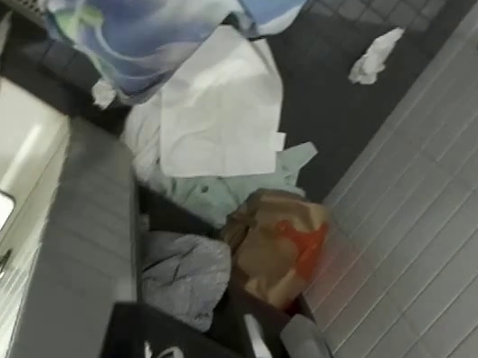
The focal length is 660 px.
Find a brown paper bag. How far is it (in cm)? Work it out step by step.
Position in the image: (276, 226)
Edges: (249, 292), (294, 194)
Size in pixels = √((294 - 249)² + (292 - 194)²) = 108 px
Real size ≈ 21.6 cm
Depth = focal length × real size / size in pixels = 660 × 21.6 / 108 = 132.0 cm
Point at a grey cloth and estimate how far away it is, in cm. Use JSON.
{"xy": [184, 258], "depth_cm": 115.7}
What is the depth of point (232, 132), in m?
1.460
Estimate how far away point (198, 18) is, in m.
0.554
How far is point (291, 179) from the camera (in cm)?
156.9
